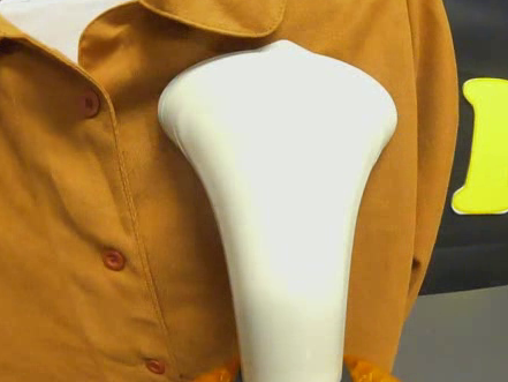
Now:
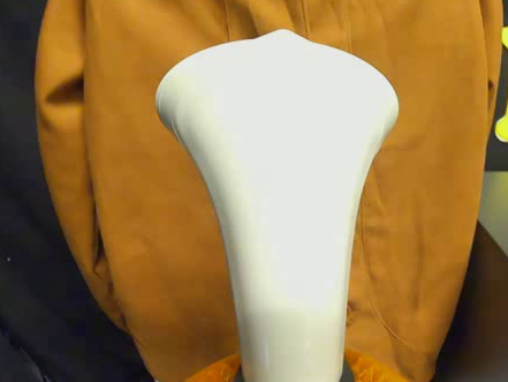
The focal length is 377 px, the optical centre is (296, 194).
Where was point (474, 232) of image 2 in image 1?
out of view
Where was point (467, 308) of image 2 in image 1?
out of view
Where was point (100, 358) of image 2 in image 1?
out of view
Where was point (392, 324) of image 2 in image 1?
out of view
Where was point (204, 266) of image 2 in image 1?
out of view
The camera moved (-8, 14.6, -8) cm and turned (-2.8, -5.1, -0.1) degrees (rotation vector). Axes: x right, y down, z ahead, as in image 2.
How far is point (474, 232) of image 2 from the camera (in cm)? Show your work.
Match in image 1: out of view, so can't triangulate
Depth by eye: about 32.2 cm
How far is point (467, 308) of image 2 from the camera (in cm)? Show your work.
Match in image 1: out of view, so can't triangulate
Depth by eye: about 32.9 cm
